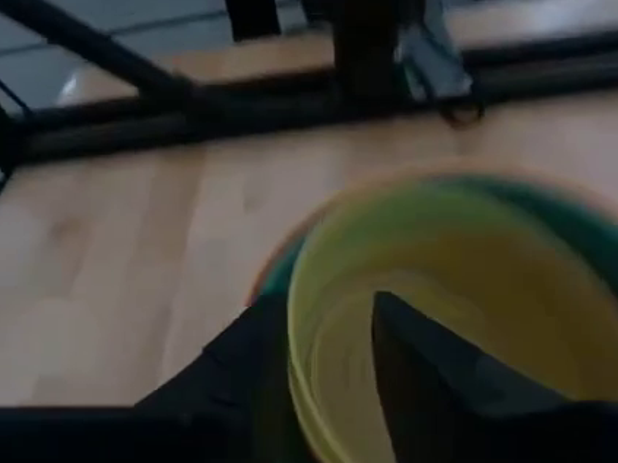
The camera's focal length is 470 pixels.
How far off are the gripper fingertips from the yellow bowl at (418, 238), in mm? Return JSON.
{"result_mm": 98}

